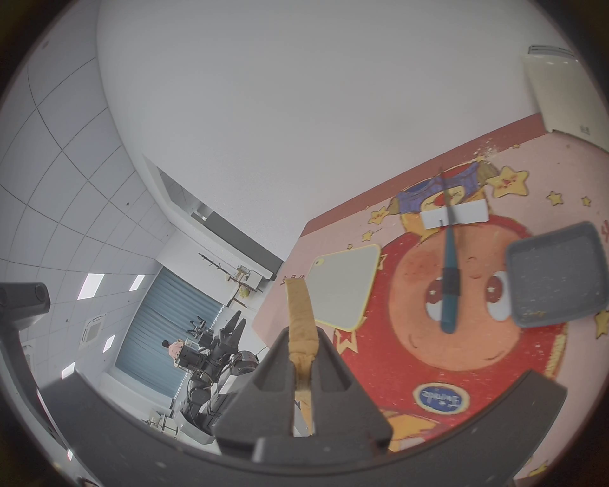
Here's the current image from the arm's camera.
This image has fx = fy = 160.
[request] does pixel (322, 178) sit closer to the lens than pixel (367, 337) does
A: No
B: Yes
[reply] A
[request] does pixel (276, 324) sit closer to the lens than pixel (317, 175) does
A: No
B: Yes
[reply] B
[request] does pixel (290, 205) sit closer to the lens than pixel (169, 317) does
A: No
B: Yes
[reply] B
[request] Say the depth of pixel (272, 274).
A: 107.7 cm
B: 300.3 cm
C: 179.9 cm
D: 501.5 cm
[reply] B
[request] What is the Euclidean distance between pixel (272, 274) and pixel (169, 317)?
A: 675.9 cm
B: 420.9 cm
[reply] B
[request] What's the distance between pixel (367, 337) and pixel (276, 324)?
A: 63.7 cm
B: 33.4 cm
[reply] B
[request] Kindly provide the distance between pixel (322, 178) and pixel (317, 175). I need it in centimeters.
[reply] 2.3 cm
